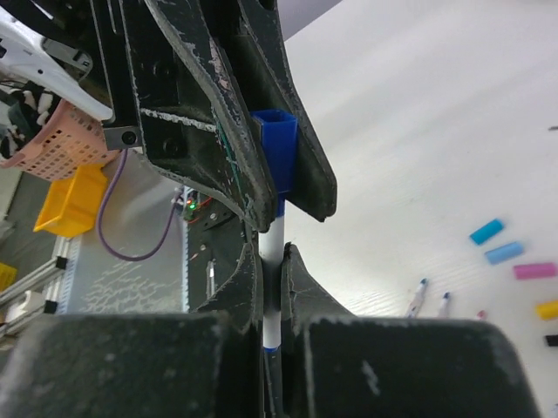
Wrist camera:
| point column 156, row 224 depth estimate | 25.8 inches |
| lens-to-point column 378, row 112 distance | 18.9 inches |
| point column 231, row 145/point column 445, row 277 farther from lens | point column 445, row 277 |
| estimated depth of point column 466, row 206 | 14.1 inches |
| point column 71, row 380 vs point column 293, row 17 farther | point column 293, row 17 |
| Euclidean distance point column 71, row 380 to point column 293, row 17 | 30.4 inches |
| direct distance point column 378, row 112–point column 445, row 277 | 9.8 inches |
